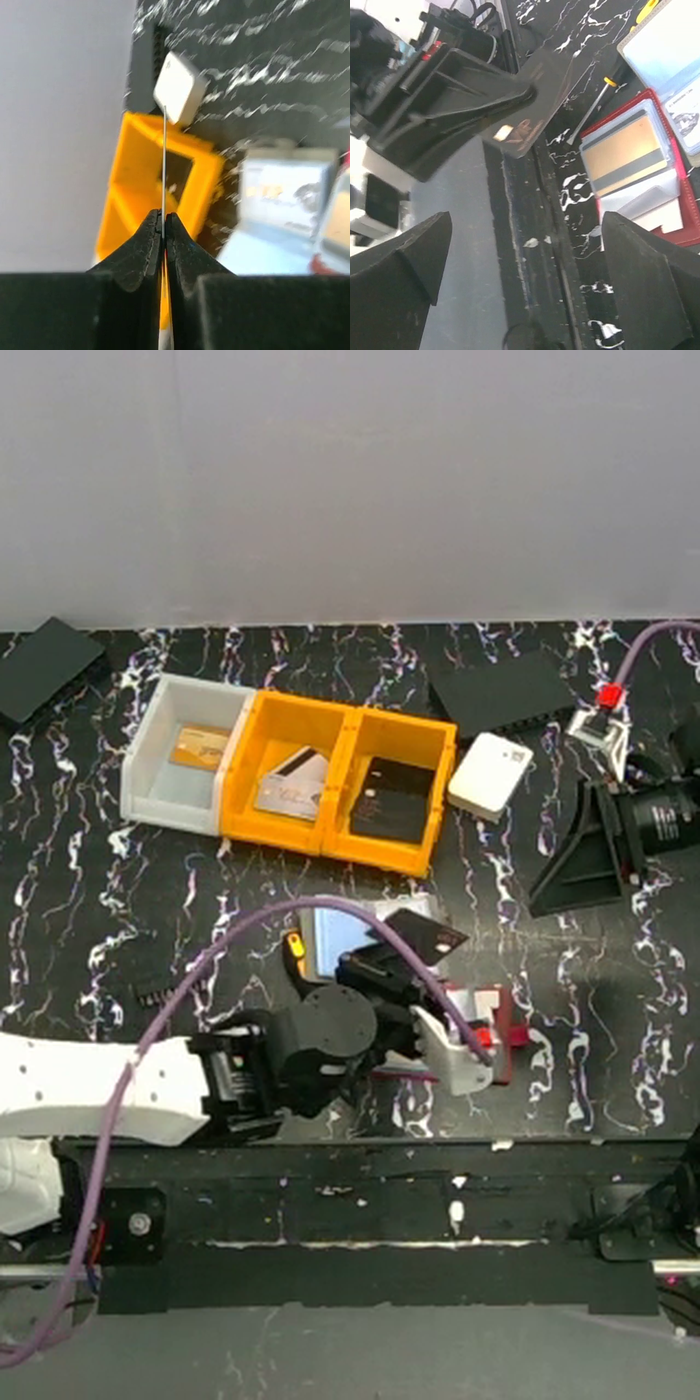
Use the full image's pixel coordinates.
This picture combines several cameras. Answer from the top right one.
Operator: Say how far the tool tip is from the dark credit card at pixel x=531, y=109. (in centimeters) Tell me briefly.
Robot: 9.6 centimetres.
Operator: What's the forward offset of the tan grey-striped card at pixel x=624, y=149 from the fingertips along the tool axis? (in centimeters) Tell me briefly.
Robot: Approximately 14.6 centimetres.
Operator: How far in front of the tool tip does the red card holder at pixel x=647, y=178 sit along the gripper's pointing direction, ignoring sideways offset? (in centimeters) Tell me briefly.
Robot: About 11.2 centimetres, forward only.
Operator: How much do the fingers need to go left or right to get in line with the tan grey-striped card at pixel x=624, y=149? (in centimeters) Tell me briefly.
Robot: About 10.6 centimetres right, I think.
